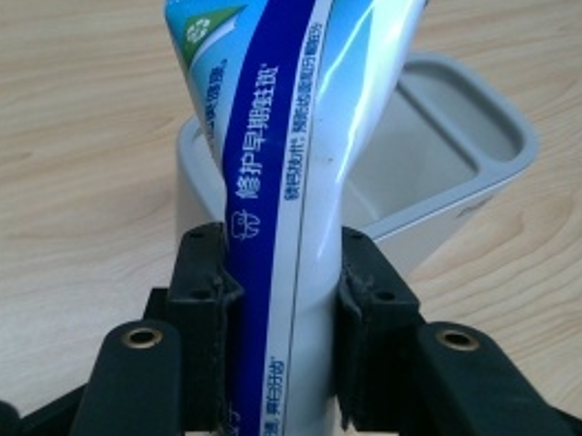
closest between the spot at x=561, y=276 and the spot at x=285, y=252	the spot at x=285, y=252
depth gap the spot at x=490, y=267 vs the spot at x=184, y=142	5.9 in
the white rectangular holder at x=442, y=159 distance to camera	8.7 in
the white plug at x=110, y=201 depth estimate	no white plug in view
